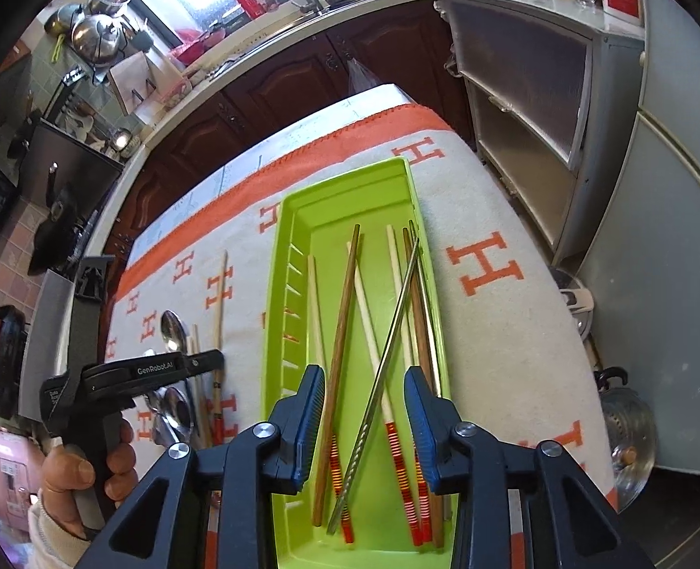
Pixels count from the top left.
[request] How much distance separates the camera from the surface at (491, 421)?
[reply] 14.9 cm
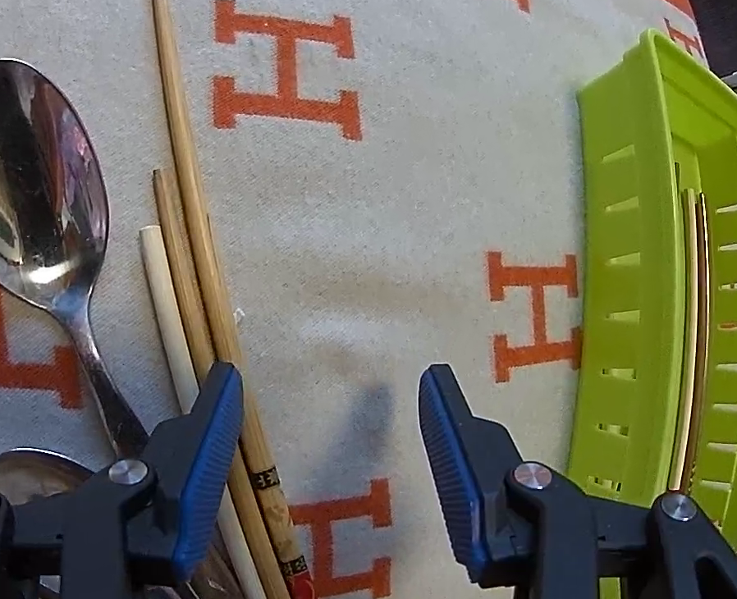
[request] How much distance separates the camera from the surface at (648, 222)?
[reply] 15.7 cm
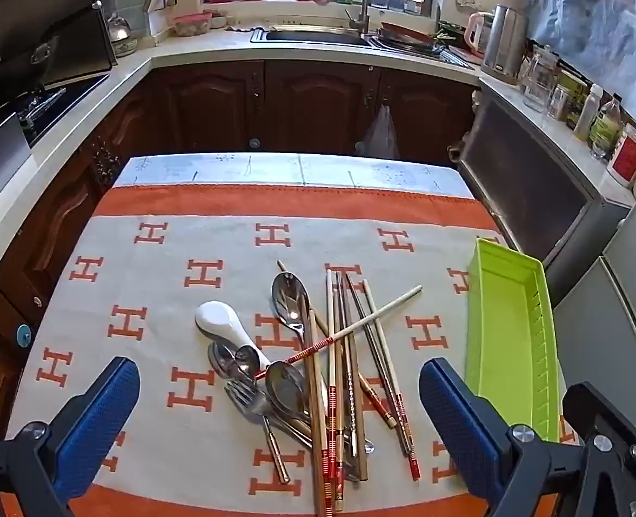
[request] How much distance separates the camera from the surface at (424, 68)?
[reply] 91.9 cm
